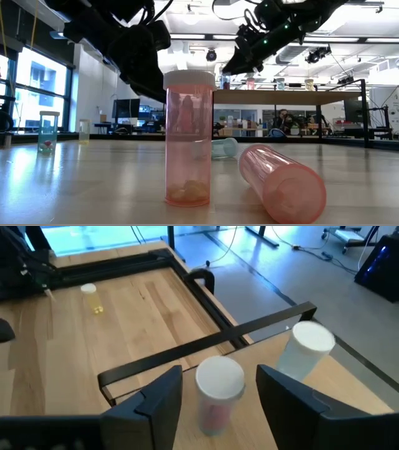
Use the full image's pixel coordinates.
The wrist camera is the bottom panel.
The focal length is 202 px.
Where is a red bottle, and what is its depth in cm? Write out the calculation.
Location: (217, 391)
Edges: (199, 397), (242, 393)
Apparent size = √((242 − 199)² + (397 − 393)²) = 43 px
Physical size ≈ 2.2 cm
Depth = focal length × physical size / apparent size = 202 × 2.2 / 43 = 10.3 cm
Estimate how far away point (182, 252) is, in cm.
251.8
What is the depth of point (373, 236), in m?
2.698
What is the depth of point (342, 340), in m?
1.628
